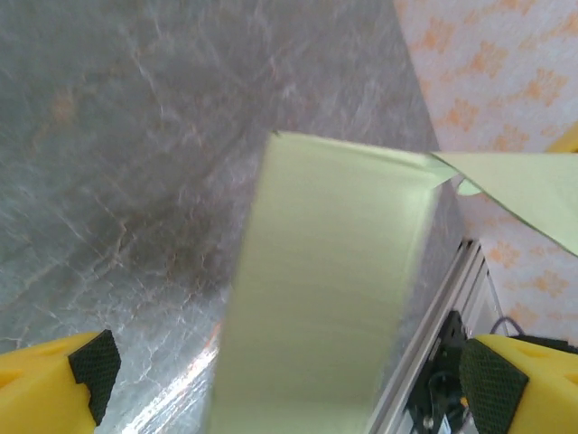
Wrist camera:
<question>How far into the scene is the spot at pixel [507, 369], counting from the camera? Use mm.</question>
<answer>75 mm</answer>
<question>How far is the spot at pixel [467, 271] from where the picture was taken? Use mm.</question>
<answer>620 mm</answer>
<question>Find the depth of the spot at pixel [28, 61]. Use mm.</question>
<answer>191 mm</answer>
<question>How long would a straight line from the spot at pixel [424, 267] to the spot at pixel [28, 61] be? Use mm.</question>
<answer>491 mm</answer>
